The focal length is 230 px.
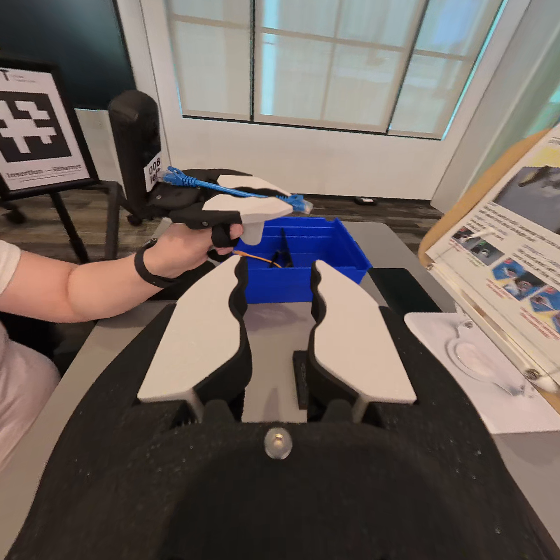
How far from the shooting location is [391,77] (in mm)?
2413

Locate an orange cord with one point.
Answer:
(257, 257)

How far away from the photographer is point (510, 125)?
251.9cm

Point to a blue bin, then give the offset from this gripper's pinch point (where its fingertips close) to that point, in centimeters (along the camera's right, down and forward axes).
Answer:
[303, 281], offset (4.5, 1.4, 31.3)

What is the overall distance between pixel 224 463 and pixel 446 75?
145.17 inches

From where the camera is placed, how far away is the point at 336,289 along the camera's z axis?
0.330ft

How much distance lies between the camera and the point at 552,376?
245 millimetres

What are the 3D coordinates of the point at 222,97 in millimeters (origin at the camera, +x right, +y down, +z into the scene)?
(-573, -1825, 2350)

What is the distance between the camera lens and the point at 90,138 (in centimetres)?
222.7

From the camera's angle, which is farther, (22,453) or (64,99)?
(64,99)

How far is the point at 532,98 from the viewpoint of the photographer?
2.35 metres

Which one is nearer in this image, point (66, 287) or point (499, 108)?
point (66, 287)

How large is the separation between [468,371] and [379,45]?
10.178 ft

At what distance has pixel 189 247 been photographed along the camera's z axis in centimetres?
28.0

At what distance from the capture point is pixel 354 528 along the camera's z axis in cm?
3.8

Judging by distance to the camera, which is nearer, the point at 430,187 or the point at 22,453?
the point at 22,453

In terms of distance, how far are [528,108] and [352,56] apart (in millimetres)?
1877

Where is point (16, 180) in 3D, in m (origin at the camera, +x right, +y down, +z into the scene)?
(-0.716, -0.272, 0.639)

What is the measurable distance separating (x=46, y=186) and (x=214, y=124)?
7.183 feet
